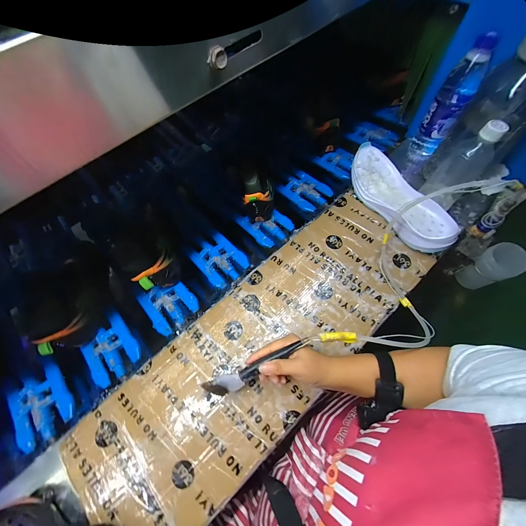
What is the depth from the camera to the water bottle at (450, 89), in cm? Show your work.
Edge pixels: (497, 32), (414, 157)
Actual size across the view ≈ 30.9 cm
Apparent size = sqrt((497 - 414)^2 + (157 - 32)^2) = 150 px
Focal length ≈ 240 px
Depth = focal length * actual size / apparent size = 240 * 30.9 / 150 = 49.4 cm
